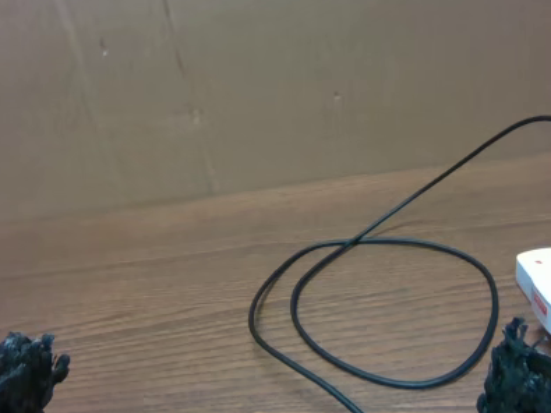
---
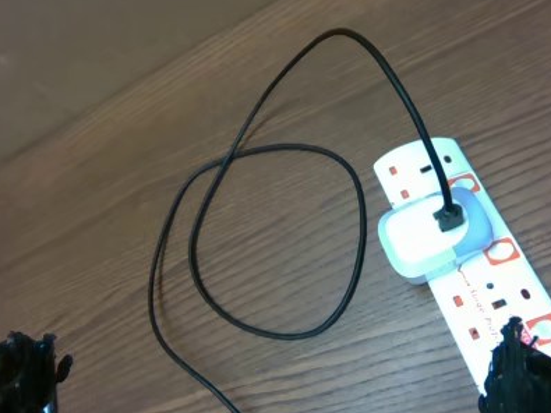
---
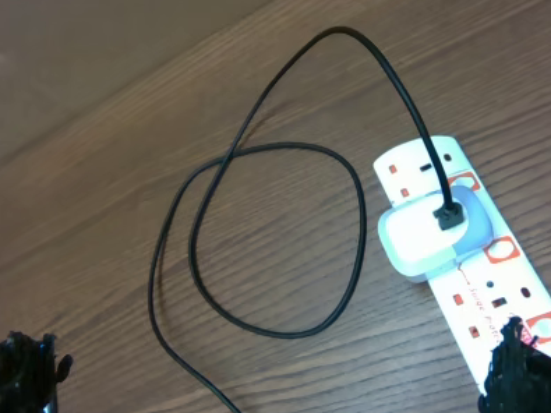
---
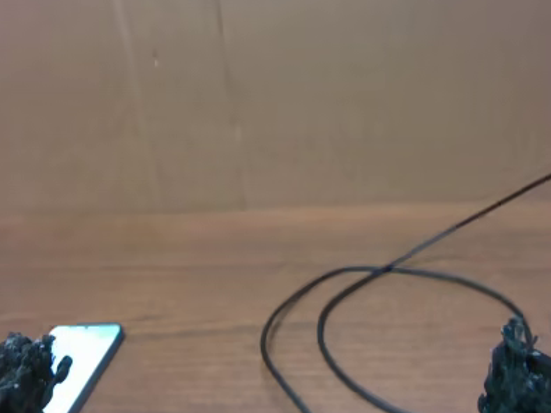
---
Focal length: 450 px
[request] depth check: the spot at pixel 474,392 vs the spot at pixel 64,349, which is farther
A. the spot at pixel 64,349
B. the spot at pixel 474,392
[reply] A
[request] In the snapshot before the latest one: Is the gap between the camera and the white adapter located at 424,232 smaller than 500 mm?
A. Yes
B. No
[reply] A
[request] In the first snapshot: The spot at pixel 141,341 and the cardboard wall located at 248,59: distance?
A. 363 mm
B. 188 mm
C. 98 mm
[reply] A
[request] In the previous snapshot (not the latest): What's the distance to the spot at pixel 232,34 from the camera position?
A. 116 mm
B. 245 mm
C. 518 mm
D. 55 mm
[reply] C
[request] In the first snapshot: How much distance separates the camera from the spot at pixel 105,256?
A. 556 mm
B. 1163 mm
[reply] A
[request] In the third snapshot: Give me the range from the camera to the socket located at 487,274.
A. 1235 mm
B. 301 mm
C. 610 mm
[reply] B
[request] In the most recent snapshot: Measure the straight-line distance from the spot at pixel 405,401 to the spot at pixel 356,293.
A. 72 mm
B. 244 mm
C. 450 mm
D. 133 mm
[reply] D
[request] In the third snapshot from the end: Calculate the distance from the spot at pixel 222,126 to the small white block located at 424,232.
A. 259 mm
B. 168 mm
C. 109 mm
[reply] A
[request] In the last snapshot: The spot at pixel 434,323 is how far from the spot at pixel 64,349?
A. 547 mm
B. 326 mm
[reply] B
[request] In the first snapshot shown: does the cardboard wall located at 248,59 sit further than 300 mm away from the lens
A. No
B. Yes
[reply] B
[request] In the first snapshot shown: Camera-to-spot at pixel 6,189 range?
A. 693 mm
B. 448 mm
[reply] A
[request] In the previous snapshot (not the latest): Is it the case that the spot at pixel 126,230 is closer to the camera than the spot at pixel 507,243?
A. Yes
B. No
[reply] B
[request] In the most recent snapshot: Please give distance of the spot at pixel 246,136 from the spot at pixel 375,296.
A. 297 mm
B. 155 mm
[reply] A
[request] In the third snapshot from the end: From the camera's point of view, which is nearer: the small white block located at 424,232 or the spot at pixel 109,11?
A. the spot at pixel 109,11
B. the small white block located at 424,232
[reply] B
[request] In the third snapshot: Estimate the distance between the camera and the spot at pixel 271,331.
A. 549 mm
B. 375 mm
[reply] B
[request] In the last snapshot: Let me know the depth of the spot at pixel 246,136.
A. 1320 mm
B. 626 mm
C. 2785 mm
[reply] B
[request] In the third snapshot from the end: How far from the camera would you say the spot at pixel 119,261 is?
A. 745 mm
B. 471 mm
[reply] B
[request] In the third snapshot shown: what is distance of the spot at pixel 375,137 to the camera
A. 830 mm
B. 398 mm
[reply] B
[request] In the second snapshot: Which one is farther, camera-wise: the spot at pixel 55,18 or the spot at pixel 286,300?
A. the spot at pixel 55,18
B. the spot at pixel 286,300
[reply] A
